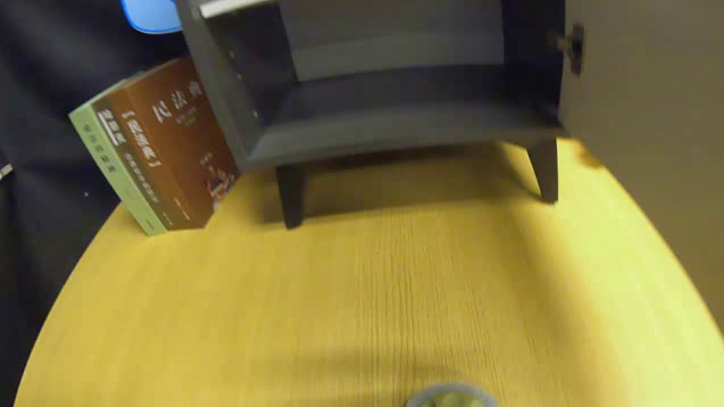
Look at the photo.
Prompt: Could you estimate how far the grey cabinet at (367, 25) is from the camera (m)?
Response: 0.57 m from the camera.

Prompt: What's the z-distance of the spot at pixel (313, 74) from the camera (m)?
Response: It's 0.63 m away.

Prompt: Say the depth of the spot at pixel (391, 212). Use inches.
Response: Looks like 18 in.

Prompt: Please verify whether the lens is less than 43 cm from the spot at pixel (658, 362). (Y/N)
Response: Y

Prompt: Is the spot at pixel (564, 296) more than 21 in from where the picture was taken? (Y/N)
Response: N

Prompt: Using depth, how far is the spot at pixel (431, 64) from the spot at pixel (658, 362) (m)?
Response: About 0.61 m apart.

